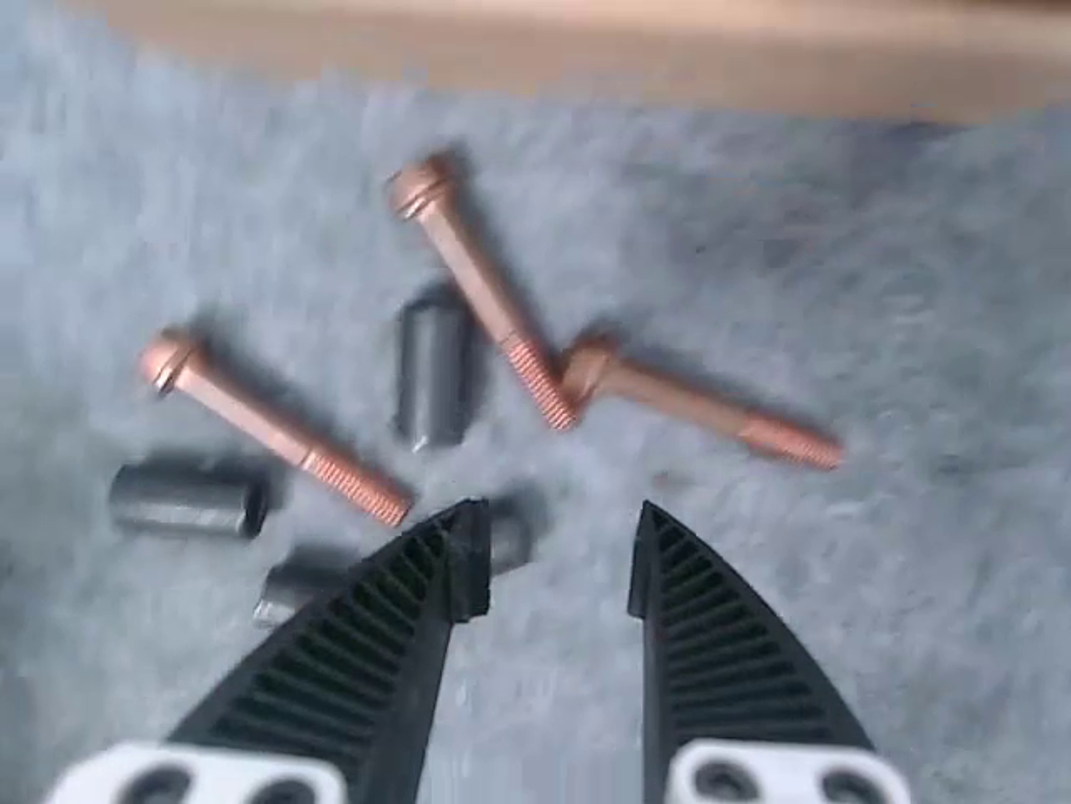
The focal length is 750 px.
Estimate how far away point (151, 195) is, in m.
0.188
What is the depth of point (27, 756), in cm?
22.2
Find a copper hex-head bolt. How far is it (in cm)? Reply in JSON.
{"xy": [176, 360], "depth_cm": 18.1}
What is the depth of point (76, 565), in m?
0.208
